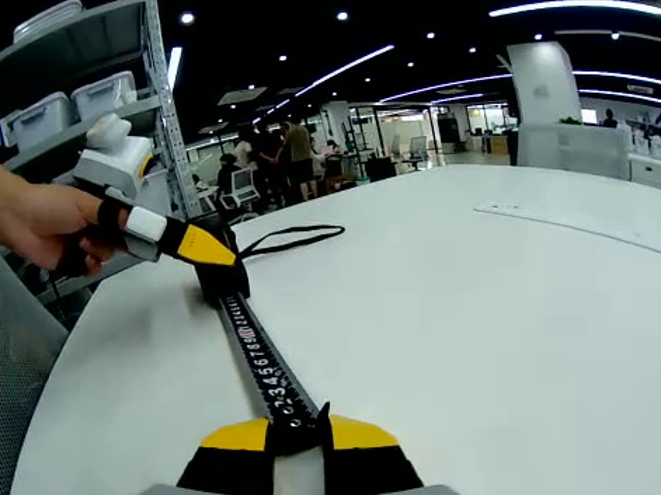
How far does the spot at pixel (110,248) sit from the spot at pixel (472,89)? (in inches) 276.1 inches.
Seen from the camera, which is farther off, the spot at pixel (522,175) or the case at (222,281)? The spot at pixel (522,175).
Say how far the numbered blade at (264,368) is from the spot at pixel (94,337). (in inches) 9.7 inches.
